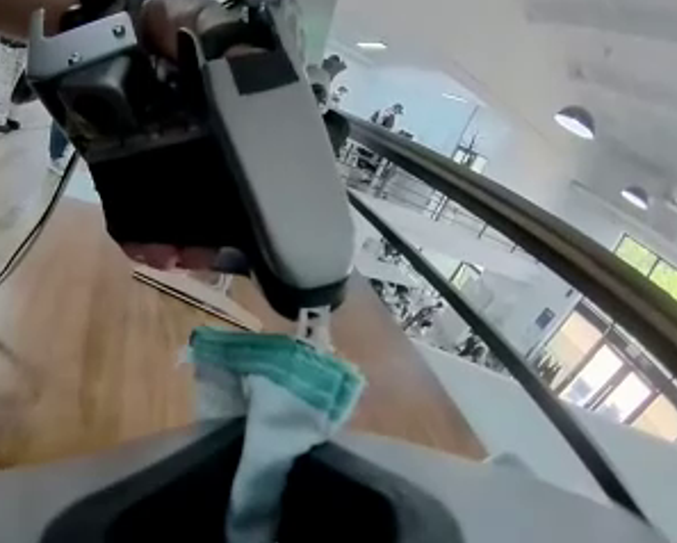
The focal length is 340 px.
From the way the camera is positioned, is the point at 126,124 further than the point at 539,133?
No

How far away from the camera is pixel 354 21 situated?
3871mm

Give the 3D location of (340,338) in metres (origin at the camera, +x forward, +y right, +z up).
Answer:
(0.510, 0.005, -0.099)

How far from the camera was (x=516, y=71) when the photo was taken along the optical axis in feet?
15.107

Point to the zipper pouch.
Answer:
[254,459]

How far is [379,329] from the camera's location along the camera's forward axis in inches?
23.19

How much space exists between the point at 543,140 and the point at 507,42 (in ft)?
6.524

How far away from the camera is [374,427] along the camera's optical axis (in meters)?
0.390

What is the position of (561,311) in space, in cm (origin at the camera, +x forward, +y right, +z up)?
(667.7, 454.7, -84.1)

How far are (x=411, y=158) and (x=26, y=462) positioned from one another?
894mm

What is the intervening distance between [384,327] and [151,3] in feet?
1.848

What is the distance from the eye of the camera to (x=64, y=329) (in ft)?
0.896

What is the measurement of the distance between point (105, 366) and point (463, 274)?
7741 millimetres

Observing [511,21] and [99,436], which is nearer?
[99,436]

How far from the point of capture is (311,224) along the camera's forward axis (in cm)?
8.9

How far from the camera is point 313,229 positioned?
8.9 centimetres

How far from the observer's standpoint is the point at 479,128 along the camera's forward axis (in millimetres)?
5413

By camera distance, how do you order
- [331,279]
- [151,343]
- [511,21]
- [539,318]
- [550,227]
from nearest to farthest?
[331,279] → [151,343] → [550,227] → [511,21] → [539,318]
